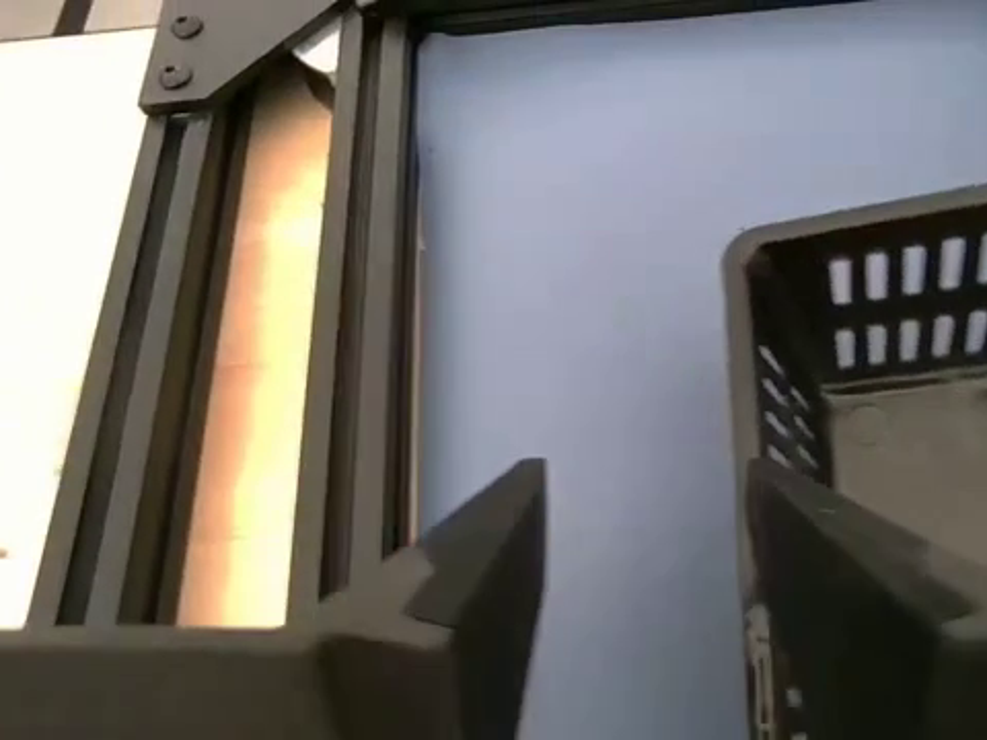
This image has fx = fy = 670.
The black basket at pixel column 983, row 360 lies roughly 10.0cm from the fingertips.
